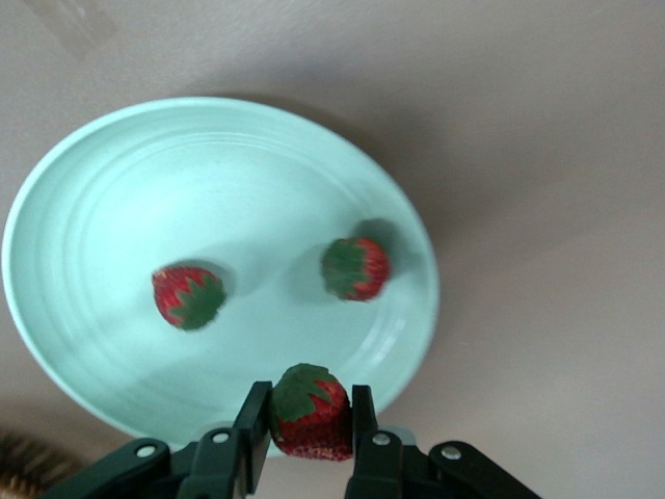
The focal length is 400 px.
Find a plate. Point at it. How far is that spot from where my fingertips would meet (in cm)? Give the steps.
Where the fingertips would meet: at (310, 406), depth: about 16.4 cm
Plate: at (95, 199), depth: about 18.4 cm
Ahead = object depth - fingertip depth = 18.4 - 16.4 = 2.0 cm
Right of the fingertips: about -10.0 cm
Down from the fingertips: about -8.8 cm
Total distance = sqrt(ahead^2 + right^2 + down^2) = sqrt(2.0^2 + (-10.0)^2 + (-8.8)^2) = 13.5 cm
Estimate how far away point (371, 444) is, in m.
0.114
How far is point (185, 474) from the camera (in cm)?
10.5
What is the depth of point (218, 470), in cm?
9.6
